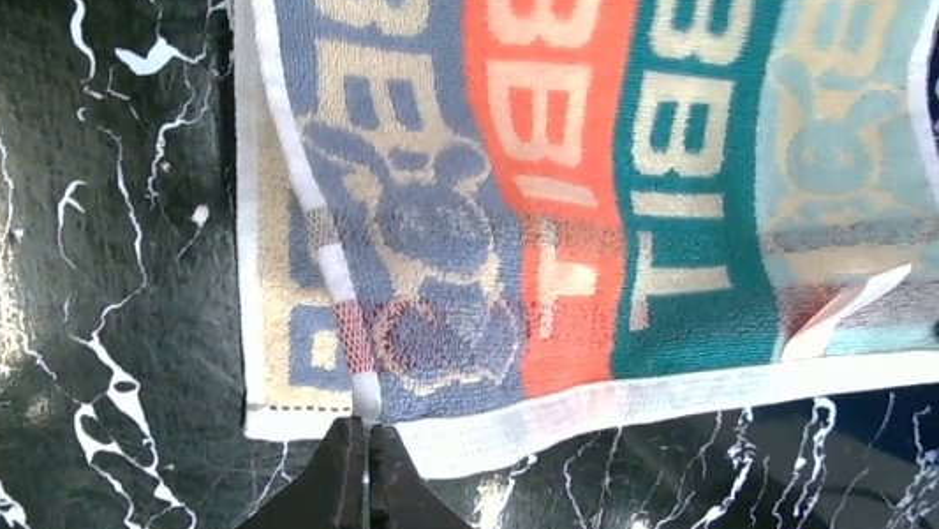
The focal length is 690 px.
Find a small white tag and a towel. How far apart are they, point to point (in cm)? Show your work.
Small white tag: at (811, 339), depth ≈ 26.3 cm
Towel: at (589, 175), depth ≈ 24.3 cm
Offset in the image plane ≈ 10.9 cm
Depth offset = 26.3 - 24.3 = 2.0 cm
Straight-line distance = √(offset in the image plane² + depth offset²) = √(10.9² + 2.0²) = 11.1 cm
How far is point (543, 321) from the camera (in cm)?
24.3
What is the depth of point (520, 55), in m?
0.22
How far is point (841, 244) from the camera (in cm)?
26.5
